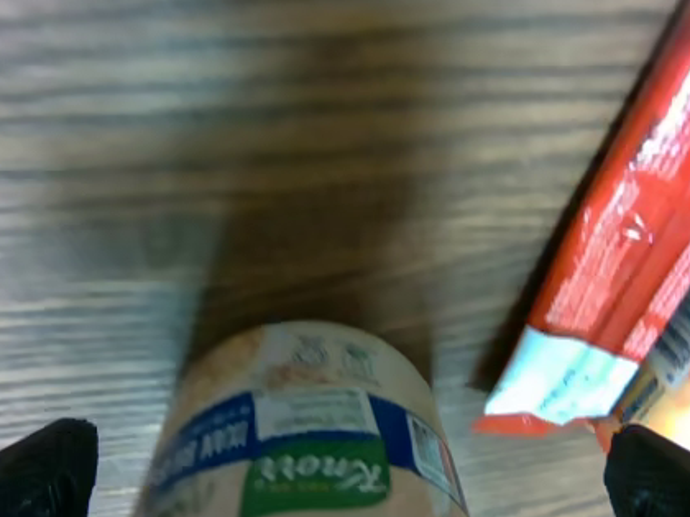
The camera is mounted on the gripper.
Check whether the red packet at (x=641, y=242) lies at a greater depth than the jar at (x=311, y=437). (Y/N)
Y
Need the farther of point (x=183, y=45) and point (x=495, y=376) from the camera.
I'd go with point (x=495, y=376).
Camera-to-point (x=424, y=176) range? Round it.
Depth: 4 inches.
Can you tell if point (x=528, y=235) is more than 9 inches away from the camera? (Y/N)
N
i need the depth for point (x=316, y=358)
Round it.
About 4 inches.
Give me the range from the camera to point (x=33, y=156). Round it.
About 4 inches.
i need the depth for point (x=388, y=28)
Round it.
Close to 4 inches.
